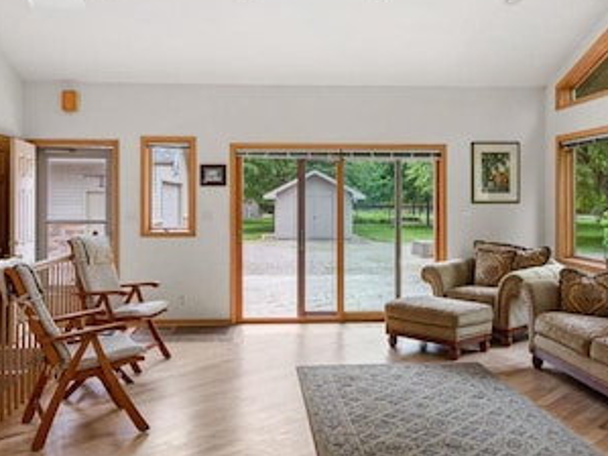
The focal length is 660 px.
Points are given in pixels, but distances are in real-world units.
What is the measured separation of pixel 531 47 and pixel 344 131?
199 cm

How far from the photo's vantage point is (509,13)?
5523 mm

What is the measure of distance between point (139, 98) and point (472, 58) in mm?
3360

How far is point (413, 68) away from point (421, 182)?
1.23 meters

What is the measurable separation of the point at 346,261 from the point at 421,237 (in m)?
0.87

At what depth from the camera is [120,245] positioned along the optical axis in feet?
22.0

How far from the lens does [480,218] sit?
699 centimetres

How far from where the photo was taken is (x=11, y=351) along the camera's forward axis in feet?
15.2

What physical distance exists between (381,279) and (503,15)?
2.96m

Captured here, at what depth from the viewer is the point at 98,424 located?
390cm

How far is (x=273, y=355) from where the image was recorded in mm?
5531

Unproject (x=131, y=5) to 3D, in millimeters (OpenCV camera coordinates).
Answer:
(-1404, -1819, 5324)

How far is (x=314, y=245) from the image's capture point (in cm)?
695

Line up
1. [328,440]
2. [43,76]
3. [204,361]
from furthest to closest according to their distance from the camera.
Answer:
[43,76]
[204,361]
[328,440]

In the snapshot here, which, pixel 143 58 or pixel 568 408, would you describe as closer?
pixel 568 408

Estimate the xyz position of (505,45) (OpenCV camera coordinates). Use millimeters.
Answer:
(1894, -1712, 6092)

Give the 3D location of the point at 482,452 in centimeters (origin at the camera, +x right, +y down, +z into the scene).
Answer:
(93, 116, 343)

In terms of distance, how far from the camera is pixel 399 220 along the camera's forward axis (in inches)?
277

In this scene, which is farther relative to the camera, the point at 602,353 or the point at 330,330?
the point at 330,330

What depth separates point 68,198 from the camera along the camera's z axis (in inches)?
266

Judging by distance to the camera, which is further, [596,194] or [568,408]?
[596,194]

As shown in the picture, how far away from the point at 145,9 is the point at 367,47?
202 centimetres

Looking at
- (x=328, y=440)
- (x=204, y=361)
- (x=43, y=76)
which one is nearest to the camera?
(x=328, y=440)
